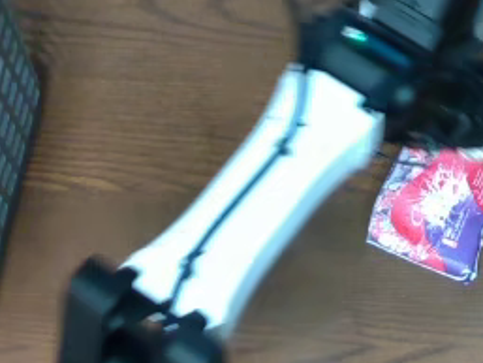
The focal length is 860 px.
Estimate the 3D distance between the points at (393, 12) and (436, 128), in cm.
12.4
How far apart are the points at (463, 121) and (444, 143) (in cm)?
2.7
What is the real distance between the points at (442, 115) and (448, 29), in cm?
7.8
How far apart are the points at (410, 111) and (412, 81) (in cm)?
4.5
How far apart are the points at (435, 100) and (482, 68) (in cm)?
6.2
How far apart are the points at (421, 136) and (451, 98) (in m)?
0.053
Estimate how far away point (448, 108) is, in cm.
66.0
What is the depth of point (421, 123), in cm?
65.8
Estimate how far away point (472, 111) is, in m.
0.678
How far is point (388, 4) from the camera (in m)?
0.581
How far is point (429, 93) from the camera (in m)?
0.631
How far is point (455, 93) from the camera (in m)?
0.662
